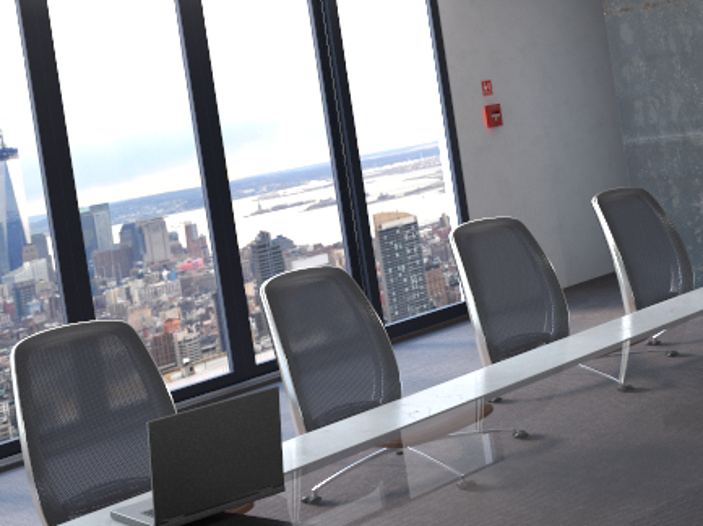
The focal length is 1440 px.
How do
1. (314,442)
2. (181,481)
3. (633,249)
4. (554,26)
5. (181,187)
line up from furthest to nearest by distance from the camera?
(554,26), (181,187), (633,249), (314,442), (181,481)

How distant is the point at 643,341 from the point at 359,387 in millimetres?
990

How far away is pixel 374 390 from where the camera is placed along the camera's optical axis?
4.92 m

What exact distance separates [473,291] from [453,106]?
5.29 meters

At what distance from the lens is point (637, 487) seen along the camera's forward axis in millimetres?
3316

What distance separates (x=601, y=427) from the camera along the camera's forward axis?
3899mm

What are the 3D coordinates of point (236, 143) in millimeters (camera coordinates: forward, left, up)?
(9274, 744, 772)

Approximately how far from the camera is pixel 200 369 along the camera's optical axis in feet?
29.6

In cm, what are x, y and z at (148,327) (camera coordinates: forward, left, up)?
(877, 122, -38)

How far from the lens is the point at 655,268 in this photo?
6136 millimetres

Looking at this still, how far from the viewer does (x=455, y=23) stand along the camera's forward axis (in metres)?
10.7

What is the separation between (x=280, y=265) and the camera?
9.52 m

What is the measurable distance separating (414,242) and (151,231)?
227 cm

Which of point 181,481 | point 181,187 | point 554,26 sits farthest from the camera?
point 554,26

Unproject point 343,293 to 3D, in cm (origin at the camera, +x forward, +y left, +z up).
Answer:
(496, 3, -10)

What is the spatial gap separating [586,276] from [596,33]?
204 centimetres

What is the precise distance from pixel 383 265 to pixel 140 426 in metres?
5.87

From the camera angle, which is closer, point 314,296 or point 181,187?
point 314,296

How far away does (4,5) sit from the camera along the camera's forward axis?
319 inches

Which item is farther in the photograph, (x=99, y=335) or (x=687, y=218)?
(x=687, y=218)

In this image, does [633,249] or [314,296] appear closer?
[314,296]

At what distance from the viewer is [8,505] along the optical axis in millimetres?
7191

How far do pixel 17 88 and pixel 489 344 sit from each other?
382cm
